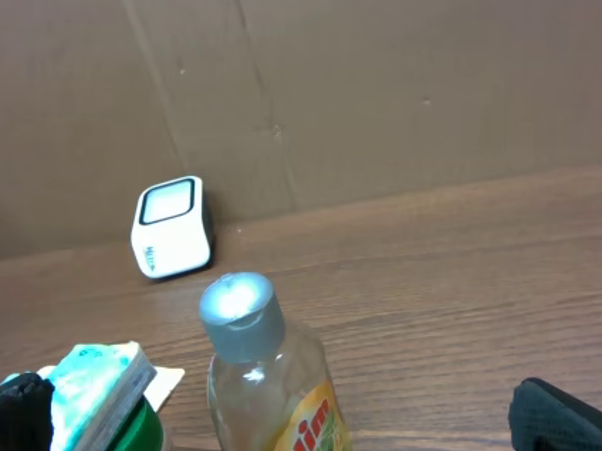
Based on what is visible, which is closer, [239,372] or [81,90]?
[239,372]

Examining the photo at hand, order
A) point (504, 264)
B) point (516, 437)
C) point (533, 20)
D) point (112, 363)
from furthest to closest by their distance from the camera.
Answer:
point (533, 20), point (504, 264), point (112, 363), point (516, 437)

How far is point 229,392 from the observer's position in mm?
186

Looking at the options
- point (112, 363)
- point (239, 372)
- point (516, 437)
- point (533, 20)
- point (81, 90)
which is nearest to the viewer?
point (516, 437)

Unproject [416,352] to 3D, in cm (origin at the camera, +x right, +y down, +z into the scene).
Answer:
(8.9, 9.8, 35.4)

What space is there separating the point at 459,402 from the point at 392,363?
0.058 m

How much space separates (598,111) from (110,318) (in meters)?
0.606

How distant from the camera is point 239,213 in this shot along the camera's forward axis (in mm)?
680

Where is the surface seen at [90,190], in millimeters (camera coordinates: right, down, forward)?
(-329, -54, 709)

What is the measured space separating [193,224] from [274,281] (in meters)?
0.125

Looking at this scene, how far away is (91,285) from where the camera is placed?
608mm

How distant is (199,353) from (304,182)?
0.980 feet

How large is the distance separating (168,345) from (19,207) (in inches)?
19.03

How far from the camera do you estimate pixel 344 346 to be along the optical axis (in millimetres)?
380

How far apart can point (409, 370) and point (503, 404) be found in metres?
0.067

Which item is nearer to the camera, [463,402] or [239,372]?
[239,372]

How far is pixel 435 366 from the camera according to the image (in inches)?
13.30

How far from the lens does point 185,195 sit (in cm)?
59.0

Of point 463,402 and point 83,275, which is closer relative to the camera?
point 463,402

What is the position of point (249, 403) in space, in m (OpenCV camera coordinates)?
(-0.021, 0.072, 0.184)

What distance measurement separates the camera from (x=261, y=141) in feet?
2.036

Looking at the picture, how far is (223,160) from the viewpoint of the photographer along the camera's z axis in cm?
64.5

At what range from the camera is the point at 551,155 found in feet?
1.845
